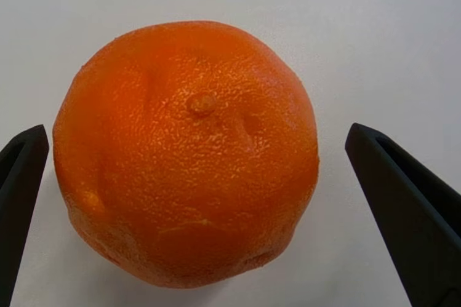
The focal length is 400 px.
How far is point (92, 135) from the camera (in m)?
0.09
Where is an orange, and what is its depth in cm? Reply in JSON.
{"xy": [184, 131], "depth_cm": 8.5}
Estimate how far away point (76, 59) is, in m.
0.17
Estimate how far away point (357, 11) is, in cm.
18.2
